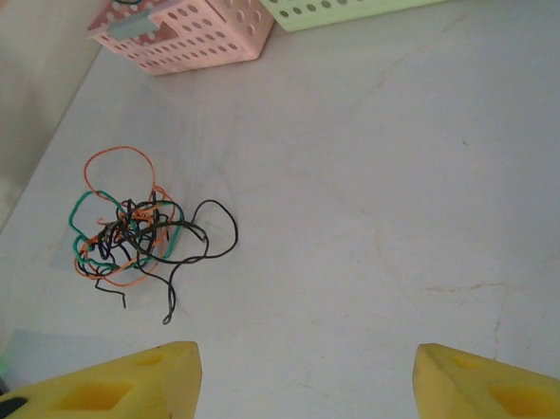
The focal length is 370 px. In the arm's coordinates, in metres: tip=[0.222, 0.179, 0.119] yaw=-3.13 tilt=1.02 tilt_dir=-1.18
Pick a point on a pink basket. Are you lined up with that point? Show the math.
Pink basket: at (199, 33)
Going straight down, the gripper lands at: (423, 382)
Error right in the picture: about -0.148 m
Error up in the picture: about 0.290 m
Picture right, in the arm's axes = (cos(yaw), sin(yaw)) = (cos(-3.13), sin(-3.13)) = (-1.000, -0.012)
Picture up, in the arm's axes = (-sin(yaw), cos(yaw)) = (0.012, -1.000)
Move = error right * picture right + error up * picture up = -0.148 * (-1.000, -0.012) + 0.290 * (0.012, -1.000) = (0.151, -0.288) m
Target = tip + move = (0.222, 0.179) + (0.151, -0.288) = (0.373, -0.109) m
Distance to move = sqrt(0.151^2 + (-0.288)^2) = 0.325 m
Lined up (within 0.02 m)? 0.325 >= 0.02, so no
